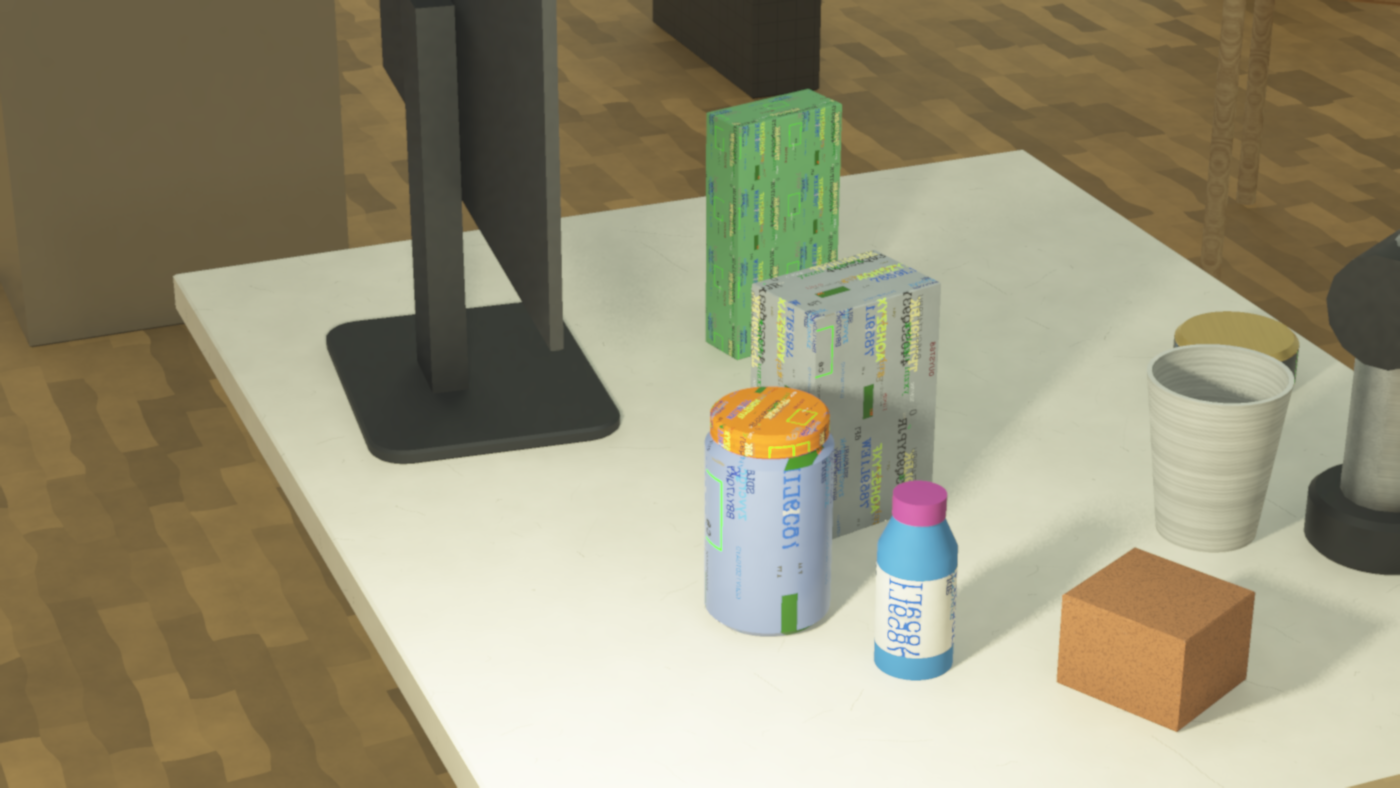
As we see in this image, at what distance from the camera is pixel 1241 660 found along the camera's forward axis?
4.891 feet

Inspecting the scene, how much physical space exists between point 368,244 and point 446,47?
6.723 feet

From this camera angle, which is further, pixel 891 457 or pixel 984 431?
pixel 984 431

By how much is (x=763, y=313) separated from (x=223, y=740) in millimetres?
1162

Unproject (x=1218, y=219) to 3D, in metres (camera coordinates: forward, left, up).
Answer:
(3.510, -0.678, 0.228)

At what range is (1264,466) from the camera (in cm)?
161.5

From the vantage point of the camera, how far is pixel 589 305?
1976 millimetres

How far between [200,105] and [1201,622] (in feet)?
7.17

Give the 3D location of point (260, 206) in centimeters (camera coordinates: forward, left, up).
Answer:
(346.6, 56.8, 24.2)

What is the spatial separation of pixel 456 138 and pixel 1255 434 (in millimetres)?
545

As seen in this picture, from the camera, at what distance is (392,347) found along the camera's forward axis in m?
1.88

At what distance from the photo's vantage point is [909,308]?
63.71 inches

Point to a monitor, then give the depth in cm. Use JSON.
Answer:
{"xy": [514, 201], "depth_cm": 160.4}

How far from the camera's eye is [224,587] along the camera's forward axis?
9.411 ft

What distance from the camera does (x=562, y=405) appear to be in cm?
179.9

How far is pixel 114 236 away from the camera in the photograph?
11.174ft

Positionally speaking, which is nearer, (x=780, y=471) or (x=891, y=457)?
(x=780, y=471)

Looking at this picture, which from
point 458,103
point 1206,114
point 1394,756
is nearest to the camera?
point 1394,756
